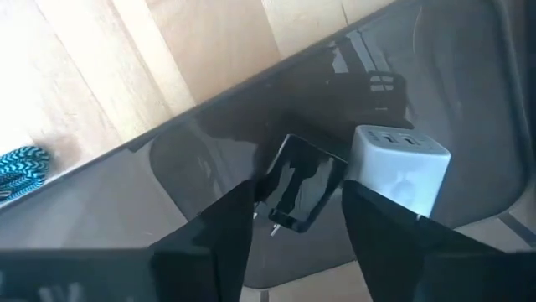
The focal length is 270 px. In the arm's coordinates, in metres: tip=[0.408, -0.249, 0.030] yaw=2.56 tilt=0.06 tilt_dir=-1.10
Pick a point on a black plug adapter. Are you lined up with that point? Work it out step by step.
Black plug adapter: at (299, 192)
Spot straight below the gripper: (293, 191)
Error right in the picture ≈ 0.003 m
Error up in the picture ≈ -0.001 m
Picture right, in the arm's axes = (cos(yaw), sin(yaw)) = (cos(2.56), sin(2.56)) = (-0.836, 0.549)
Picture up, in the arm's axes = (-sin(yaw), cos(yaw)) = (-0.549, -0.836)
Move = error right × picture right + error up × picture up = 0.003 × (-0.836, 0.549) + (-0.001) × (-0.549, -0.836) = (-0.002, 0.002) m
Goal = tip + move = (0.408, -0.249) + (-0.002, 0.002) = (0.406, -0.247) m
Length of the move = √((-0.002)² + 0.002²) = 0.003 m
Lined up (within 0.02 m)? 0.003 < 0.02, so yes
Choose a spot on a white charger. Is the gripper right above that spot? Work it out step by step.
White charger: at (400, 168)
Spot straight below the gripper: (293, 191)
Error right in the picture ≈ 0.038 m
Error up in the picture ≈ 0.014 m
Picture right, in the arm's axes = (cos(yaw), sin(yaw)) = (cos(2.56), sin(2.56)) = (-0.836, 0.549)
Picture up, in the arm's axes = (-sin(yaw), cos(yaw)) = (-0.549, -0.836)
Move = error right × picture right + error up × picture up = 0.038 × (-0.836, 0.549) + 0.014 × (-0.549, -0.836) = (-0.039, 0.009) m
Goal = tip + move = (0.408, -0.249) + (-0.039, 0.009) = (0.369, -0.240) m
Length of the move = √((-0.039)² + 0.009²) = 0.040 m
Lined up (within 0.02 m)? 0.040 ≥ 0.02, so no
